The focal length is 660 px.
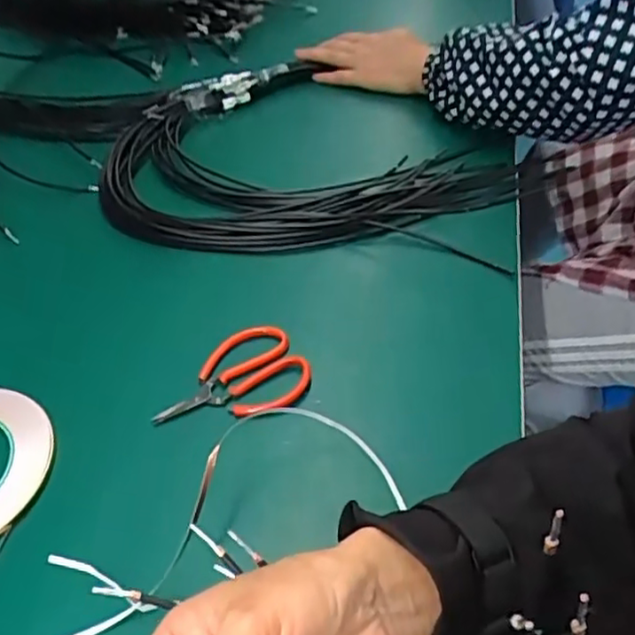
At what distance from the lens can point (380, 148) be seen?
2.542 ft

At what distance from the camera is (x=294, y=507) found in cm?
43.7

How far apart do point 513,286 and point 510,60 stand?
0.667 feet

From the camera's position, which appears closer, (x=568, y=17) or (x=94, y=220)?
(x=568, y=17)

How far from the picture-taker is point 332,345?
1.683 feet

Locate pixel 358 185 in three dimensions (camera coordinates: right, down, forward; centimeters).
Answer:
(3.9, -12.3, 61.4)

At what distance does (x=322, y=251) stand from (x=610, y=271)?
37.4cm

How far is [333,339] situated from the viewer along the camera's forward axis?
1.691 ft

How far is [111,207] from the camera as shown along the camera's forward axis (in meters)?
0.640

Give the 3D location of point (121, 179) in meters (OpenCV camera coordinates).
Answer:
(-0.196, -0.137, 0.654)

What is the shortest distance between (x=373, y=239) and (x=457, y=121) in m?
0.180

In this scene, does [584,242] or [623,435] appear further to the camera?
[584,242]

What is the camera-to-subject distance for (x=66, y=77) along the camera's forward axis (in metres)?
0.881

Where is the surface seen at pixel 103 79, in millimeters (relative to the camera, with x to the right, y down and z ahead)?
(-279, -310, 855)

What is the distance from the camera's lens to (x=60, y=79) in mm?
887

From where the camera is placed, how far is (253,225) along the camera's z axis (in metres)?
0.595

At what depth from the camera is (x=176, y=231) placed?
0.592 metres

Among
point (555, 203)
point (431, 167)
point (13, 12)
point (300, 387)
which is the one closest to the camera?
point (300, 387)

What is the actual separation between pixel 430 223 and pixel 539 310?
258 millimetres

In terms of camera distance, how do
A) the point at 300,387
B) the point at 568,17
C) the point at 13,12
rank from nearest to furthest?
the point at 300,387 < the point at 568,17 < the point at 13,12

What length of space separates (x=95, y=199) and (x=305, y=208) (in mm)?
215

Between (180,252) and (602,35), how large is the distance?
394mm

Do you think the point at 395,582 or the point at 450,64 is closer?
the point at 395,582
